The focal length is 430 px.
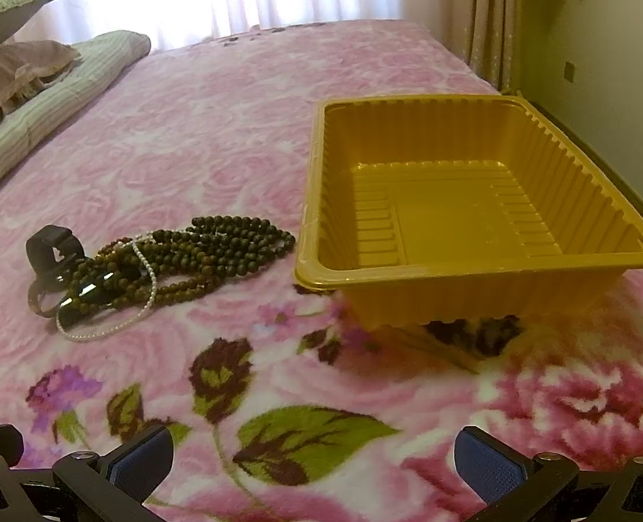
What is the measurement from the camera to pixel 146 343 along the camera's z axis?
0.873ft

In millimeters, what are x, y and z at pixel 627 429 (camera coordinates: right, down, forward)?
(167, 84, 179)

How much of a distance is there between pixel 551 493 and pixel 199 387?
0.674 ft

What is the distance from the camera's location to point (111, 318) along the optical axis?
290 mm

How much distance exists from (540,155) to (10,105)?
0.899 meters

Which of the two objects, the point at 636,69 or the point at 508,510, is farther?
the point at 636,69

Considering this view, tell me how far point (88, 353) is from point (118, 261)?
0.241ft

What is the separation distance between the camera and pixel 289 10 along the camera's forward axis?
1658 millimetres

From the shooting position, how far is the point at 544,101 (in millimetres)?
1845

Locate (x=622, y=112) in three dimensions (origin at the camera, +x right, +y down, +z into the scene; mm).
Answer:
(1097, -597, 1261)

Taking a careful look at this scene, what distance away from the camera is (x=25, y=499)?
0.056m

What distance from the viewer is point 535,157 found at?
0.335m

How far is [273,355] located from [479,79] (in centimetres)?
62.2

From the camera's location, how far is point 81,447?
0.204 metres

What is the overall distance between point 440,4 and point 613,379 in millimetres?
1902

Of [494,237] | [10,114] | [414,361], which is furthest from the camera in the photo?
[10,114]

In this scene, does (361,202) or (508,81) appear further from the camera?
(508,81)

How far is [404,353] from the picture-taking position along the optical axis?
237 mm

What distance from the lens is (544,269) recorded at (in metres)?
0.194

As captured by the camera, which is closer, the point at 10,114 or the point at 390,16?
the point at 10,114

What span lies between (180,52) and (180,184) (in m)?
0.966

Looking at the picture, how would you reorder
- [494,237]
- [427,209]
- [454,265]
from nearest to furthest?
[454,265]
[494,237]
[427,209]

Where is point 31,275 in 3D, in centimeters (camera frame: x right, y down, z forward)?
(-27.4, 0.4, 34.8)
